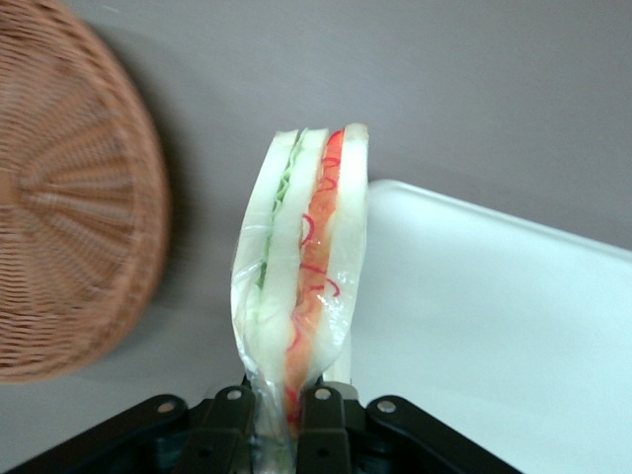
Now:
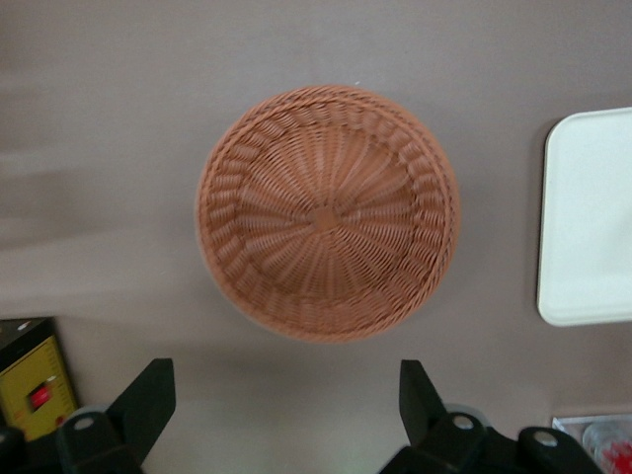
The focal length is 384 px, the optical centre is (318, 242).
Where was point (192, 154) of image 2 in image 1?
out of view
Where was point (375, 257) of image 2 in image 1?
[64, 272]
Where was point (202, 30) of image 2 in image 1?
out of view
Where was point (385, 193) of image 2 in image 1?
[97, 185]
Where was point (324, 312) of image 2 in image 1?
out of view
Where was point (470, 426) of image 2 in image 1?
on the gripper
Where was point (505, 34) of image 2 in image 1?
[330, 26]
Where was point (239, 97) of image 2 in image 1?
out of view
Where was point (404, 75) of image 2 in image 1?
[174, 26]
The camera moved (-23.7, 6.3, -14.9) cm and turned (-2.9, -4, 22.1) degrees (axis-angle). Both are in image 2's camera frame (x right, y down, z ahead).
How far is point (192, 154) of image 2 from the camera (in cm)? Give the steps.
In image 1: out of view, so can't triangulate
Depth by eye ≈ 46.2 cm
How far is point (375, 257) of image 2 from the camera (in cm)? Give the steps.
In image 1: (64, 272)
Lens distortion: small
Corrected for the turn = (64, 272) rotated by (2.9, 4, -22.1) degrees = (127, 336)
Disparity in x = 127 − 375 = -248 px
Pixels from centre = 127 − 318 = -191 px
Depth = (focal length × move right − pixels from centre × move ahead) ÷ disparity = (384 × (-23.7) − (-191) × (-14.9)) ÷ (-248) = (-9100.8 − 2845.9) ÷ (-248) = -11946.7 ÷ (-248) = 48.2 cm
